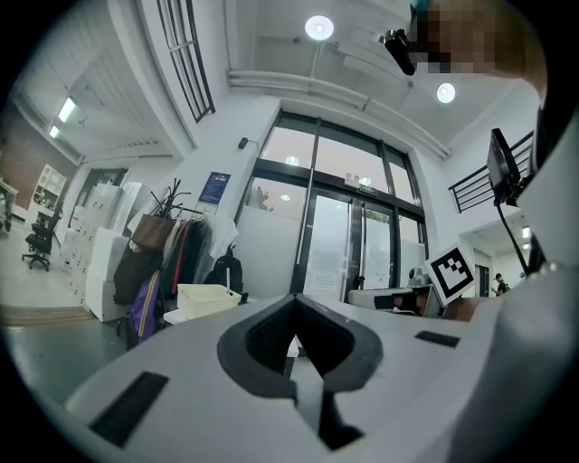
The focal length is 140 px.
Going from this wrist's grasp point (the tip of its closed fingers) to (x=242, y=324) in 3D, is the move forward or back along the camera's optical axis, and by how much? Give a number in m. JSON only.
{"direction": "back", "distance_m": 0.047}

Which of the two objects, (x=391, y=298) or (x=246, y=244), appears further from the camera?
(x=246, y=244)

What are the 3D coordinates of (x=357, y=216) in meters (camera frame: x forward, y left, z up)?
(2.060, -1.059, 0.197)

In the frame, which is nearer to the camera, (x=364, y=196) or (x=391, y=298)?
(x=391, y=298)

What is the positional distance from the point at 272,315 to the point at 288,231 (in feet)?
5.944

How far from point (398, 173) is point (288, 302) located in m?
3.859

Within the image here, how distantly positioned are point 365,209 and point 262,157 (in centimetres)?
194.2

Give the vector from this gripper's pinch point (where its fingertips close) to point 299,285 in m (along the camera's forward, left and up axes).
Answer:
(1.546, -0.096, -0.665)

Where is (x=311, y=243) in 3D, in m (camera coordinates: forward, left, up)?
(1.862, -0.276, -0.205)

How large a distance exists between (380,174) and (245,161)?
2.601 m

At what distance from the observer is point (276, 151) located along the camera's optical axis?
2.248 m

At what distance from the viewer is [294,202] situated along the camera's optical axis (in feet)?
6.706

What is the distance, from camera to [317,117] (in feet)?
8.676

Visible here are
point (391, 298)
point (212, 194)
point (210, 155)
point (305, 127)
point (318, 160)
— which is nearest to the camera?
point (391, 298)

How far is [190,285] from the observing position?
2.354 ft

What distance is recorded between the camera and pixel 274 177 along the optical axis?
2.100m

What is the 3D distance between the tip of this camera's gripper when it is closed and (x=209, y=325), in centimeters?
7.3

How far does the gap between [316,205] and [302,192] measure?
31.5 centimetres

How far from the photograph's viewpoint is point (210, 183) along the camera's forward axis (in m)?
1.560

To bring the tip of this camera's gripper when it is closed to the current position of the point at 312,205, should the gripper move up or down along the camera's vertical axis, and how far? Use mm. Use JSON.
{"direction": "up", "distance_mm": 399}

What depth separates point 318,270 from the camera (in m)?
1.769

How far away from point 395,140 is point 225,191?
4022mm

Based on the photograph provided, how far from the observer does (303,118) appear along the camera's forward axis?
2.664 metres

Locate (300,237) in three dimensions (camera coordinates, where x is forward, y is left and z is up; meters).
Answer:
(1.795, -0.121, -0.113)

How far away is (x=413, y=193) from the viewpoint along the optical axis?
2535 millimetres

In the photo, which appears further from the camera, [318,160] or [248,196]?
[318,160]

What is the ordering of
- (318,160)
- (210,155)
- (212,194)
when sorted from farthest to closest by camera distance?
(318,160) > (210,155) > (212,194)
